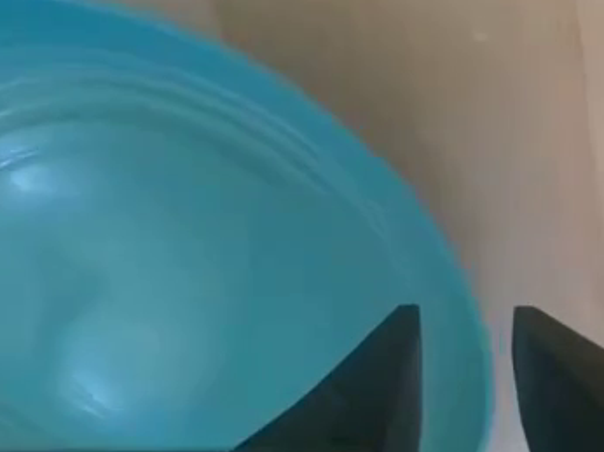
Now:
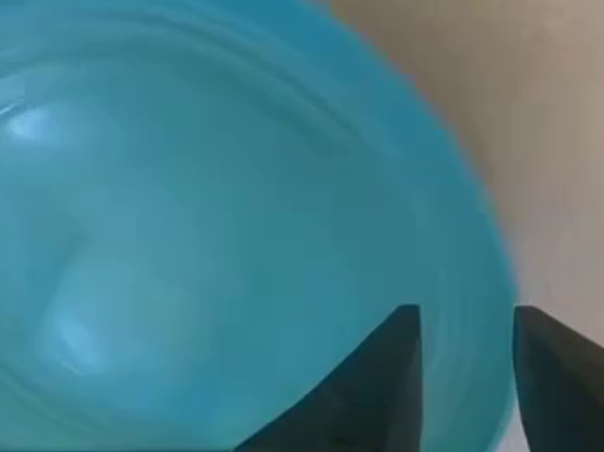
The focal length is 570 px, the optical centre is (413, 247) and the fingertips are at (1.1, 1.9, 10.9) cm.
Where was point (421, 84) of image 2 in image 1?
[364, 110]
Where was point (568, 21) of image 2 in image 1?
[493, 32]
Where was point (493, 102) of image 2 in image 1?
[436, 119]
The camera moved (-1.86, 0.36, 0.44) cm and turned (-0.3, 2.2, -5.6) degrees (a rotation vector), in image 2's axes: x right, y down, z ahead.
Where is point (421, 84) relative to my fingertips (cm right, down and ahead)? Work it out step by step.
Match in image 1: (364, 110)
Lens distortion: small
With the camera's turn undone = (364, 110) rotated by (0.3, -2.2, 5.6) degrees = (356, 101)
Shift in x = 356 - 421 = -65 px
Pixels from centre = 356 - 413 = -57 px
Depth = (focal length * move right - pixels from centre * move ahead) / shift = (570 * (-1.86) - (-57) * 0.44) / (-65) = (-1060.2 - (-25.08)) / (-65) = -1035.12 / (-65) = 15.9 cm
Right of the camera = (x - centre x) * depth / focal length = (421 - 413) * 15.9 / 570 = 0.2 cm
Down from the camera = (y - centre y) * depth / focal length = (84 - 247) * 15.9 / 570 = -4.5 cm
Offset = (right, down, depth) - fingertips = (0.2, -4.5, 15.9) - (1.1, 1.9, 10.9) = (-0.9, -6.4, 5.0) cm
If I closed now, would that point be between the fingertips? no
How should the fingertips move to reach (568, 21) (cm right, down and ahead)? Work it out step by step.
Match in image 1: (493, 32)
Lens distortion: small
With the camera's turn undone = (493, 32) rotated by (0.3, -2.2, 5.6) degrees = (492, 37)
Shift in x = 492 - 568 = -76 px
Pixels from centre = 492 - 413 = 79 px
Depth = (focal length * move right - pixels from centre * move ahead) / shift = (570 * (-1.86) - 79 * 0.44) / (-76) = (-1060.2 - 34.76) / (-76) = -1094.96 / (-76) = 14.4 cm
Right of the camera = (x - centre x) * depth / focal length = (568 - 413) * 14.4 / 570 = 3.9 cm
Down from the camera = (y - centre y) * depth / focal length = (21 - 247) * 14.4 / 570 = -5.7 cm
Offset = (right, down, depth) - fingertips = (3.9, -5.7, 14.4) - (1.1, 1.9, 10.9) = (2.8, -7.6, 3.5) cm
If I closed now, would that point be between the fingertips? no
